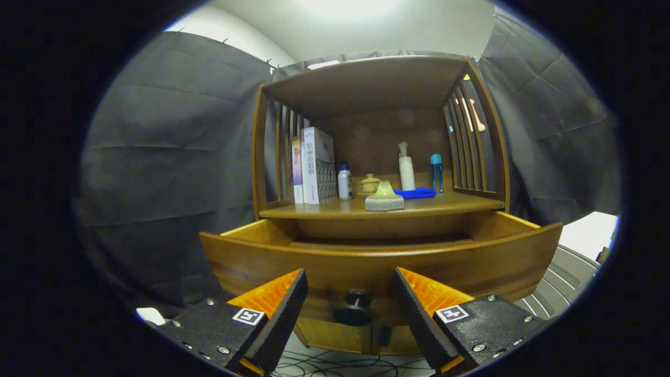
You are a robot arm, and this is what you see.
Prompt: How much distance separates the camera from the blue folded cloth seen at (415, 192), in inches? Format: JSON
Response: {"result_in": 18.8}

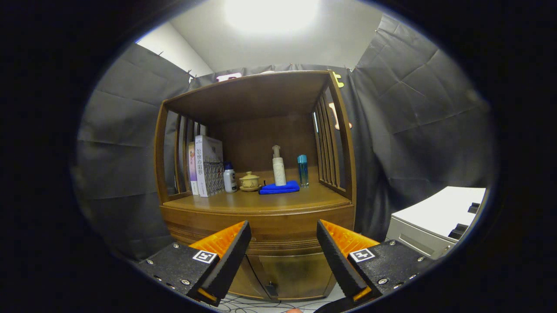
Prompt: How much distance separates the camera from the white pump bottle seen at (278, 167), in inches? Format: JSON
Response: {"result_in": 22.3}

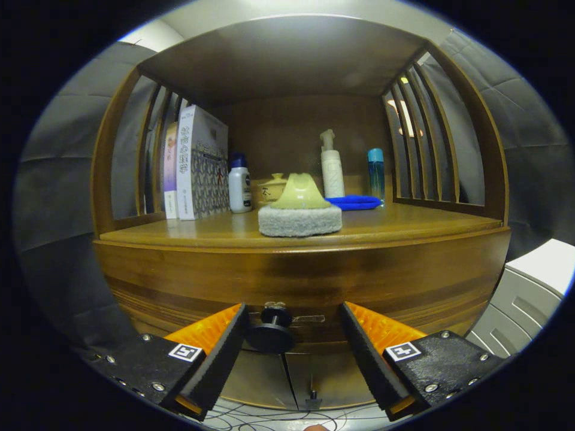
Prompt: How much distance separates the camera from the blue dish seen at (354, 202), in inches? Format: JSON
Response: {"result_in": 13.0}

